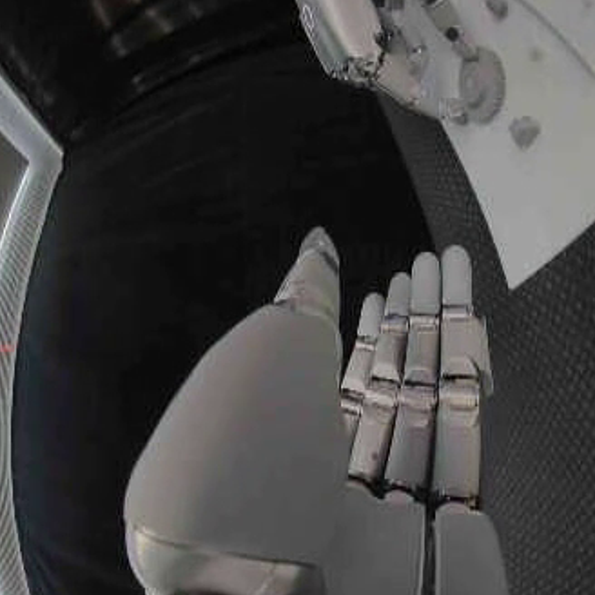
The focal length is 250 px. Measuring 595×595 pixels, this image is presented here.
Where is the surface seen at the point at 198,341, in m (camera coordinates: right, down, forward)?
(-0.280, 0.096, 0.657)

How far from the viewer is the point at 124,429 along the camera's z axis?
0.589 metres

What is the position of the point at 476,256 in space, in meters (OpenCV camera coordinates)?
(0.219, -0.046, 0.257)

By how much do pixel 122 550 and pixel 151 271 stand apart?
2.405ft

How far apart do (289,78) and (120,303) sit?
1052 millimetres

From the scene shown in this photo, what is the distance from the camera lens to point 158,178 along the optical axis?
2.961ft

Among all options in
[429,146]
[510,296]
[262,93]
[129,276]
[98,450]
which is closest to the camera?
[510,296]

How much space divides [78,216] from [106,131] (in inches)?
21.75

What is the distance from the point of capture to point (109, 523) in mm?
491

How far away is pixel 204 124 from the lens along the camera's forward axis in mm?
971

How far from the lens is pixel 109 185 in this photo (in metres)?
0.958

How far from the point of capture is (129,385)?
634 millimetres

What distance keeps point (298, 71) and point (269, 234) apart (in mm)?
791

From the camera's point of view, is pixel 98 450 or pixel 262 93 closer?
pixel 98 450

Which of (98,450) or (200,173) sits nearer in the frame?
(98,450)

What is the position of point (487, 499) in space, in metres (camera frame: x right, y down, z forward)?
(0.271, 0.218, 0.235)

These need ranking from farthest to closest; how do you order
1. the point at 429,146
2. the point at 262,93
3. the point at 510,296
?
the point at 262,93 > the point at 429,146 > the point at 510,296

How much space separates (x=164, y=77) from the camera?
3.954ft

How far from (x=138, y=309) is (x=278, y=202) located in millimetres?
535

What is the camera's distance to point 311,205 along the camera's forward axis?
0.749m

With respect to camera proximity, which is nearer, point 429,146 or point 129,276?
point 429,146

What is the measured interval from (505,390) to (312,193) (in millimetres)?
676

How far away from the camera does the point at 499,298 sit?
22.3 cm
